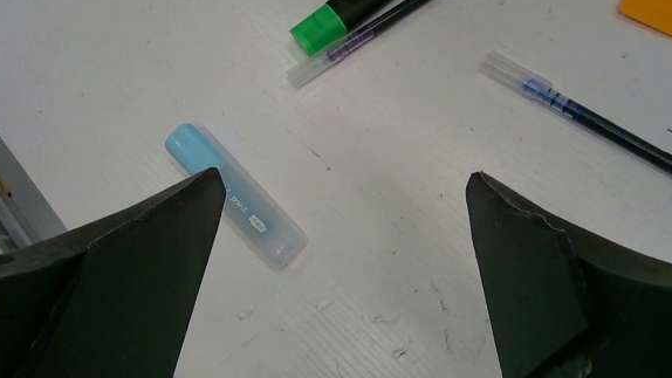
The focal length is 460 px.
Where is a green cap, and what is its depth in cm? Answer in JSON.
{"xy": [322, 28], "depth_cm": 31.1}
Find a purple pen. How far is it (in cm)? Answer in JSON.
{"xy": [330, 55], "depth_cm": 31.2}
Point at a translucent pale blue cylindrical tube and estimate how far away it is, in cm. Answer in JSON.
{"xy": [265, 225], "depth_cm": 29.0}
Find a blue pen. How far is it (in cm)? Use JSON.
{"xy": [505, 71], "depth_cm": 29.0}
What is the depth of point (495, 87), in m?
0.29
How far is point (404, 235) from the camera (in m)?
0.27
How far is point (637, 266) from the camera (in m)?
0.07
